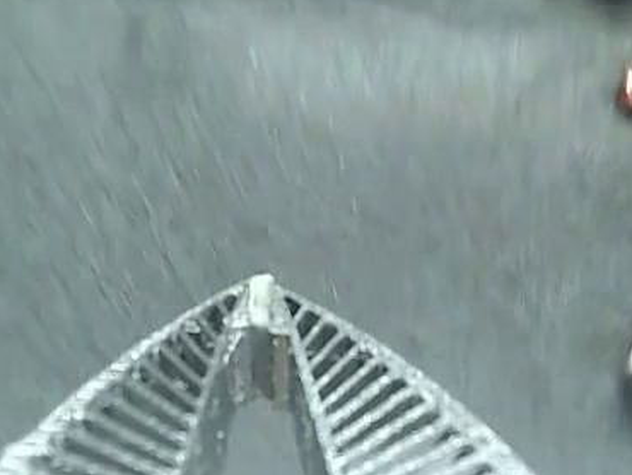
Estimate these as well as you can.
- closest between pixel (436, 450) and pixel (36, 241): pixel (436, 450)
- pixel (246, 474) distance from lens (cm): 18.1
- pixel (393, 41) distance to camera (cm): 20.0
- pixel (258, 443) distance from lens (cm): 18.2
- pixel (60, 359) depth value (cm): 18.9
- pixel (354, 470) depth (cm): 8.8
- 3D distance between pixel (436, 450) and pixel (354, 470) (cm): 1.0
